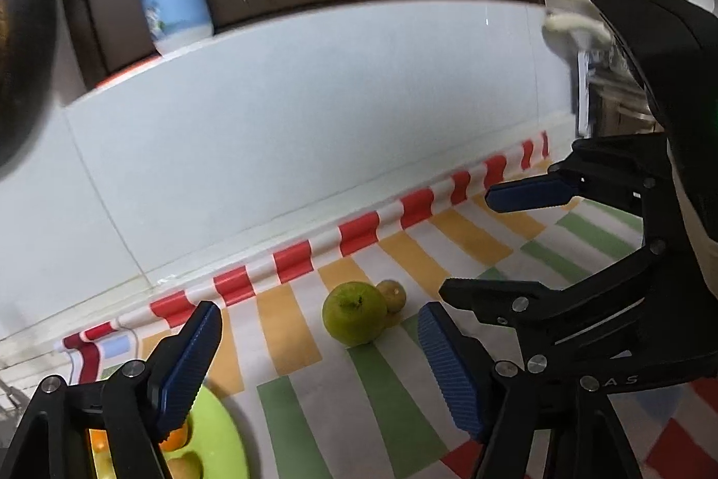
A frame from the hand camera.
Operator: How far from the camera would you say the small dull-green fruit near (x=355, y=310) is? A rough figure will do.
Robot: ~9 inches.
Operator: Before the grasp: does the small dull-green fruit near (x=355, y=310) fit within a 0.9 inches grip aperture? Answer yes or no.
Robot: No.
